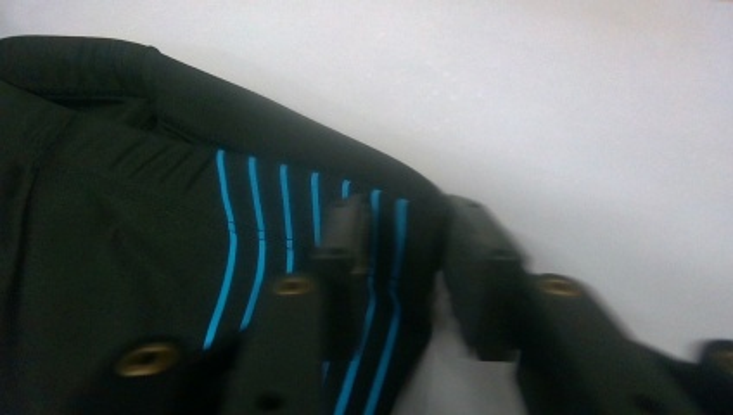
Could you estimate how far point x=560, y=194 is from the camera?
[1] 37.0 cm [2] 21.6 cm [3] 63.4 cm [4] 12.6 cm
4
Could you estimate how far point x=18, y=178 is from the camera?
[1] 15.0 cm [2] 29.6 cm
1
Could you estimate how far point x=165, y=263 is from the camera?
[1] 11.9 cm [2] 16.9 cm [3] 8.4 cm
1
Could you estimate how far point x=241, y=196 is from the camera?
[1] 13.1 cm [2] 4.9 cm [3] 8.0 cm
1
